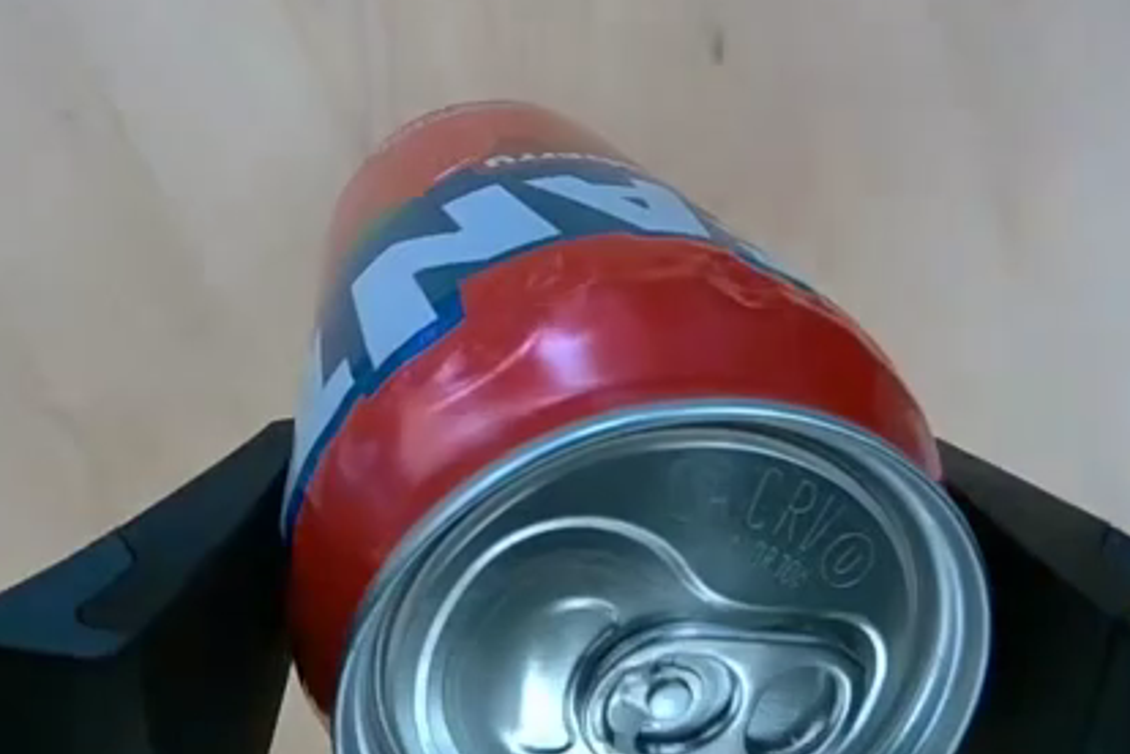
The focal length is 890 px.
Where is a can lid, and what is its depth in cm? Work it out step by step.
Pixel: (675, 607)
Opposite edges: (372, 594), (983, 594)
Span in pixels = 983 − 372 = 611 px
Physical span ≈ 5.0 cm
Depth = focal length × physical span ÷ span in pixels = 890 × 5.0 ÷ 611 = 7.3 cm
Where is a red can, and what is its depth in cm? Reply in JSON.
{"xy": [549, 304], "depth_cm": 7.2}
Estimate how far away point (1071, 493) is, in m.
0.234
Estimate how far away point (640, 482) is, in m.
0.068
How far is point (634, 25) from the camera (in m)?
0.211
